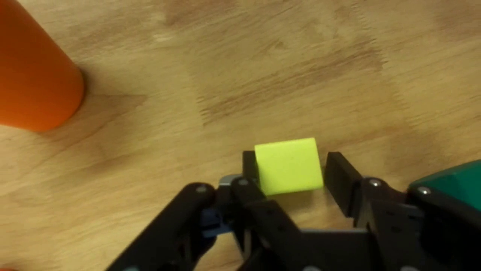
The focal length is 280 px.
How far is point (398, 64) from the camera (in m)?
0.192
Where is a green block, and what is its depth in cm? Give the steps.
Pixel: (288, 158)
Opposite edges: (285, 141), (292, 191)
Span in pixels = √((292 - 285)² + (191 - 141)²) = 50 px
Physical span ≈ 2.8 cm
Distance from the camera = focal length × physical span / span in pixels = 280 × 2.8 / 50 = 15.7 cm
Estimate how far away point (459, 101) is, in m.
0.183
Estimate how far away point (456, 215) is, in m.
0.102
